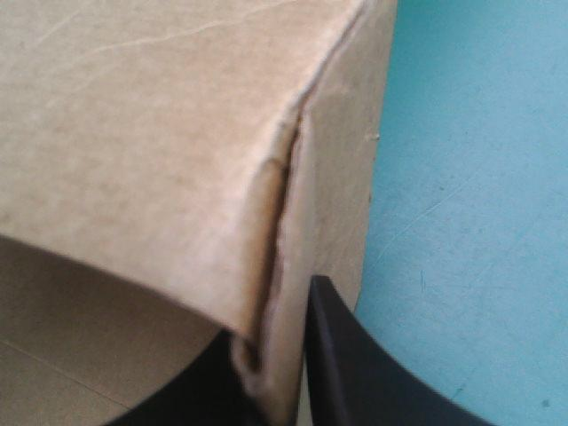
Would you say the spot at pixel x=439, y=249 sits under 50 cm away from the camera? Reply YES or NO.
YES.

Along the viewing direction, how far away is the spot at pixel x=508, y=59, in centimetres? A rough figure will do. Just the number.
28

Under 10 cm from the camera, the spot at pixel x=411, y=201? Reply YES or NO.
NO.

Who's farther from the camera here, the spot at pixel x=424, y=47 or the spot at pixel x=486, y=240?
spot at pixel x=424, y=47

Could you estimate how far the spot at pixel x=555, y=63 is from the camera, in centimetres? A rough figure will do. Just the number.
28

What's the z-distance of the spot at pixel x=549, y=43 from the camera, in centimetres? A rough figure will do. Just the number.
28

If you stretched a string from the spot at pixel x=486, y=240 straight to the spot at pixel x=508, y=59, how long would it be, in centimetres? A rough figure will do. Just the number.
12

Measure the straight-line distance from the spot at pixel x=411, y=201 to the spot at pixel x=439, y=249. In centimetres, please. A rough figure will do. Just the number.
3

